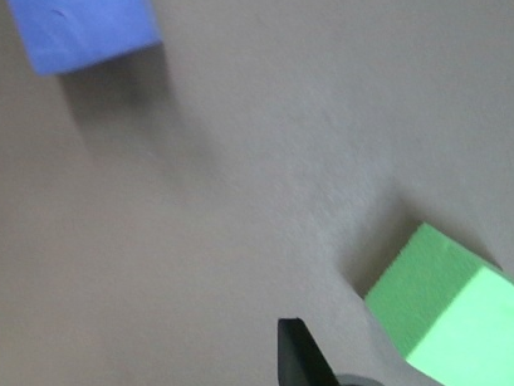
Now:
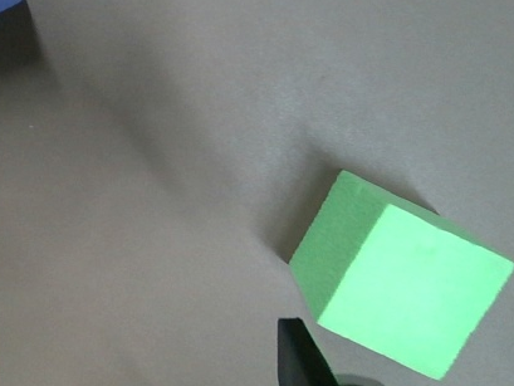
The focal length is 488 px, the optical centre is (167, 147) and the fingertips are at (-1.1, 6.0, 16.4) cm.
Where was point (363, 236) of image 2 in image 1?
[454, 291]
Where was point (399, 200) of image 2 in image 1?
[482, 260]
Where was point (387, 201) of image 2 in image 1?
[480, 264]
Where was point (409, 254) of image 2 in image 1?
[494, 311]
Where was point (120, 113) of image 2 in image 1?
[226, 153]
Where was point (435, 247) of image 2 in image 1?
out of view
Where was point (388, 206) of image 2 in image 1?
[482, 269]
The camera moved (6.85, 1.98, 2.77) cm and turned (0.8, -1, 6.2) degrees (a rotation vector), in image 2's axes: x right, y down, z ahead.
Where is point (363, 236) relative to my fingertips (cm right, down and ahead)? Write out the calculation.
In image 1: (454, 291)
Lens distortion: small
Without the rotation = (454, 291) rotated by (-0.8, 1, -6.2) degrees = (481, 267)
Disparity in x = 481 - 363 = 118 px
Pixels from centre = 481 - 167 = 314 px
Depth = (focal length * move right - pixels from centre * move ahead) / disparity = (488 * 6.85 - 314 * 2.77) / 118 = (3342.8 - 869.78) / 118 = 2473.02 / 118 = 21.0 cm
Right of the camera = (x - centre x) * depth / focal length = (363 - 167) * 21.0 / 488 = 8.4 cm
Down from the camera = (y - centre y) * depth / focal length = (236 - 147) * 21.0 / 488 = 3.8 cm
Offset = (right, down, depth) - fingertips = (8.4, 3.8, 21.0) - (-1.1, 6.0, 16.4) = (9.5, -2.2, 4.6) cm
Between the fingers? no
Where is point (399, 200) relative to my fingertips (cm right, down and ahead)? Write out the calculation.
In image 1: (482, 260)
Lens distortion: small
Without the rotation = (482, 260) rotated by (-0.8, 1, -6.2) degrees = (506, 233)
Disparity in x = 506 - 399 = 107 px
Pixels from centre = 506 - 167 = 339 px
Depth = (focal length * move right - pixels from centre * move ahead) / disparity = (488 * 6.85 - 339 * 2.77) / 107 = (3342.8 - 939.03) / 107 = 2403.77 / 107 = 22.5 cm
Right of the camera = (x - centre x) * depth / focal length = (399 - 167) * 22.5 / 488 = 10.7 cm
Down from the camera = (y - centre y) * depth / focal length = (200 - 147) * 22.5 / 488 = 2.4 cm
Offset = (right, down, depth) - fingertips = (10.7, 2.4, 22.5) - (-1.1, 6.0, 16.4) = (11.8, -3.6, 6.1) cm
Between the fingers? no
